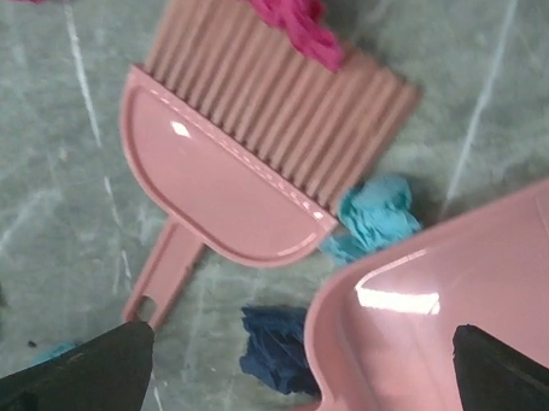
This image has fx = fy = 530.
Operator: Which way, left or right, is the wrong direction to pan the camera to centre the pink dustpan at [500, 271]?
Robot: left
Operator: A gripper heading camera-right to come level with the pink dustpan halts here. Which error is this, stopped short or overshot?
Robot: stopped short
